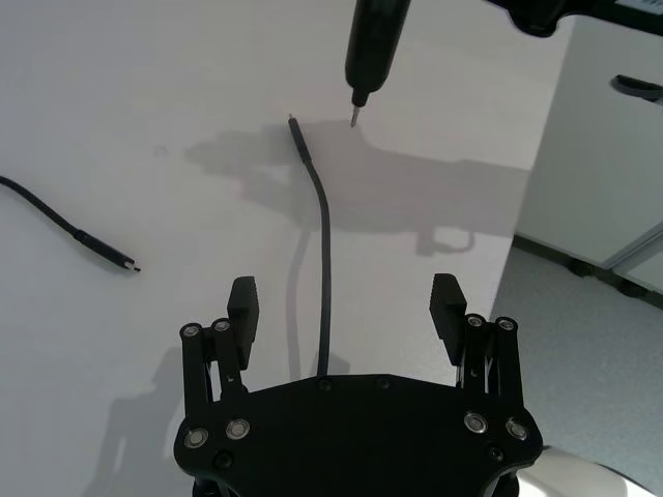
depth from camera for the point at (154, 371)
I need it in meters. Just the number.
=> 0.205
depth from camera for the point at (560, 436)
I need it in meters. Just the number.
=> 1.089
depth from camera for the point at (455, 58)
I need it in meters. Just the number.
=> 0.361
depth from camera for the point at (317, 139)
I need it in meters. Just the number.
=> 0.293
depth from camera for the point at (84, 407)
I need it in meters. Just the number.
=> 0.196
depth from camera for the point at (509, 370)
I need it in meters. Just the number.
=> 0.132
